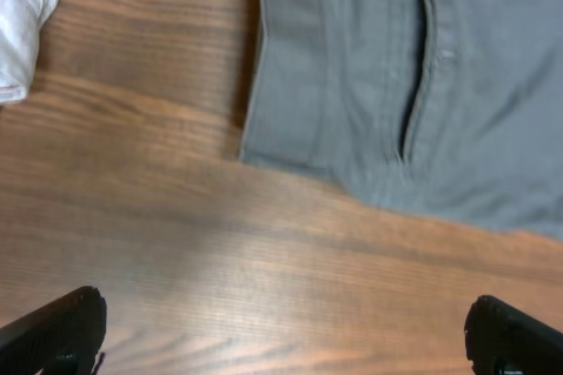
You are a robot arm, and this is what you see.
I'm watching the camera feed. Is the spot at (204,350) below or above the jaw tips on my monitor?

below

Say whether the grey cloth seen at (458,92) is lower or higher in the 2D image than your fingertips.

higher

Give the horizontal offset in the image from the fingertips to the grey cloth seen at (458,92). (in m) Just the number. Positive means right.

0.119

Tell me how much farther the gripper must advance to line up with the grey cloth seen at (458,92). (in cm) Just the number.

19.5

